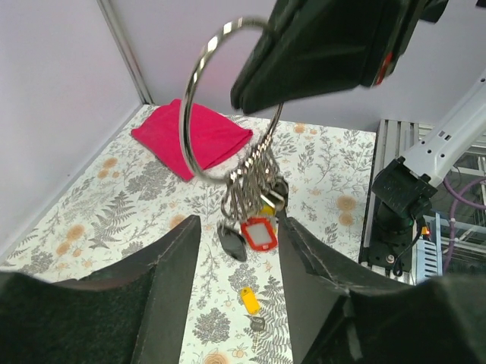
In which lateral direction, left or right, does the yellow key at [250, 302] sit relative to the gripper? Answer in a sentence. I'd say right.
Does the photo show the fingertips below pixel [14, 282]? No.
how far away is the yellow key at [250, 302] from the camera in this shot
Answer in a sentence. It's about 19.8 inches away.
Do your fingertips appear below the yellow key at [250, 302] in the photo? No.
